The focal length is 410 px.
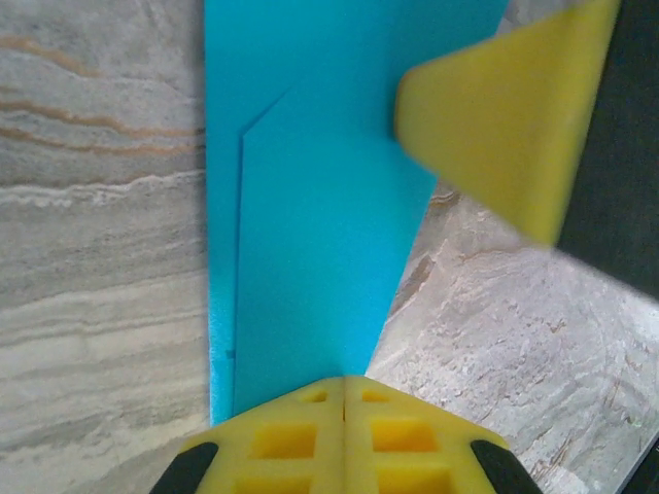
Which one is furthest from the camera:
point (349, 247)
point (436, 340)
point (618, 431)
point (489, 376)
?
point (618, 431)

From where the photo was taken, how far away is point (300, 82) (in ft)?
0.240

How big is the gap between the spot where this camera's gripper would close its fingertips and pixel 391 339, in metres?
0.020

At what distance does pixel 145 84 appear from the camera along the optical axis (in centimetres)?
6.1

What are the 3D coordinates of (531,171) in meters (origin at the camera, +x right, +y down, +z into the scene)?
(0.030, -0.011, 0.060)

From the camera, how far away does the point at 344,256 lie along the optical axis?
8.7 centimetres

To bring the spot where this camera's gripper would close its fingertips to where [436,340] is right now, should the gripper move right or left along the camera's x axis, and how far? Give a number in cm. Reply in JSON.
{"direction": "right", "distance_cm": 2.7}

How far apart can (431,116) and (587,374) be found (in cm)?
16.8

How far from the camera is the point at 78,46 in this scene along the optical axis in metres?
0.055

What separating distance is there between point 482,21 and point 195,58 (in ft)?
0.236

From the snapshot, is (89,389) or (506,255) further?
(506,255)

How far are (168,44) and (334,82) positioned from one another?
3.0cm

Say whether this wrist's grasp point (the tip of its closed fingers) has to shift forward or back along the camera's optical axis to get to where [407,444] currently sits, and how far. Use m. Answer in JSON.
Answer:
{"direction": "back", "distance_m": 0.020}

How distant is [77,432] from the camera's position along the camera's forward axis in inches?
2.50

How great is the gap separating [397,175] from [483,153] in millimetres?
27

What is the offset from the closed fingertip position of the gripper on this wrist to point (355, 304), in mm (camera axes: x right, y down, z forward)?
(3, -22, -1)

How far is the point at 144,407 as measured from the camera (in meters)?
0.069

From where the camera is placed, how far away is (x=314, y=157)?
7.8cm

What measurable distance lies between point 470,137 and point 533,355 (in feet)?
0.371

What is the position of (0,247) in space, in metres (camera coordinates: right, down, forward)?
(-0.045, 0.000, 0.054)

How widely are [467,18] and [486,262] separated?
0.066 metres

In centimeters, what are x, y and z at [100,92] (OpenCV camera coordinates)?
(-3.4, -2.2, 5.8)

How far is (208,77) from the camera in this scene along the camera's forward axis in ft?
0.211

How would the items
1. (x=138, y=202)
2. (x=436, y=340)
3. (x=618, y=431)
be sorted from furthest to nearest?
(x=618, y=431) → (x=436, y=340) → (x=138, y=202)

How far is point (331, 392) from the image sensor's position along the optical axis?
81 millimetres

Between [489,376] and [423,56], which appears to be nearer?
[423,56]

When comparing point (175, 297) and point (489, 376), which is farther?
point (489, 376)
